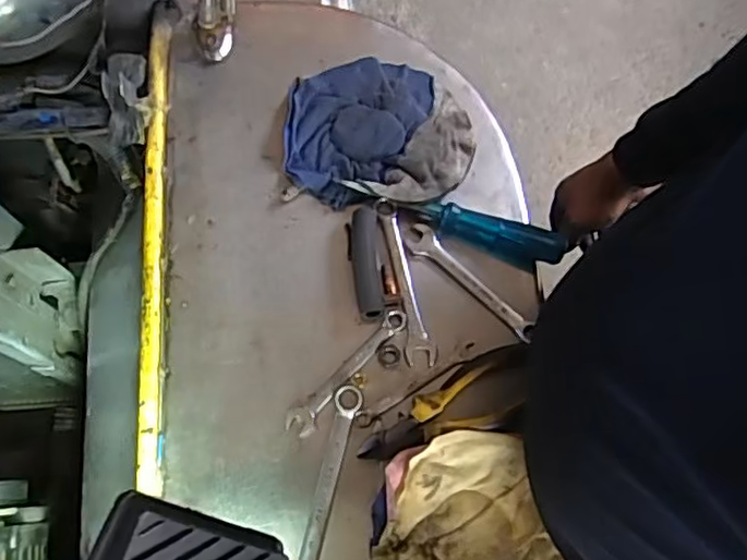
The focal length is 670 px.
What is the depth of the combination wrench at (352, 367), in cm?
53.6
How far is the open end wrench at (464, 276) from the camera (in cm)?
55.7
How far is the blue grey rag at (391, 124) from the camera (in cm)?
59.5
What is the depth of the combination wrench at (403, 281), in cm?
55.7
